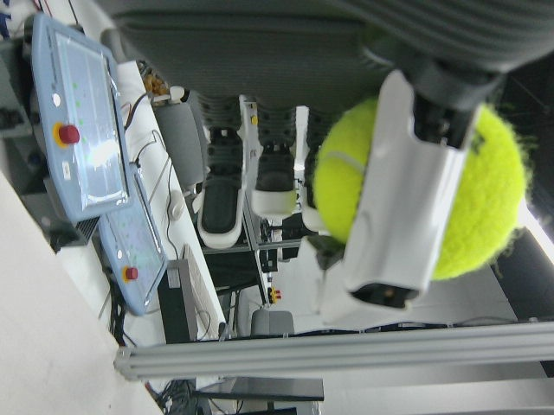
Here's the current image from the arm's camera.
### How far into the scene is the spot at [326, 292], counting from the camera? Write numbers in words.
four inches

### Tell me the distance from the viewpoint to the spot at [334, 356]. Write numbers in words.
twenty-five inches

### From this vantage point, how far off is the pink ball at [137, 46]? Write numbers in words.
not in the image

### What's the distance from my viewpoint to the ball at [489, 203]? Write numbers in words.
four inches

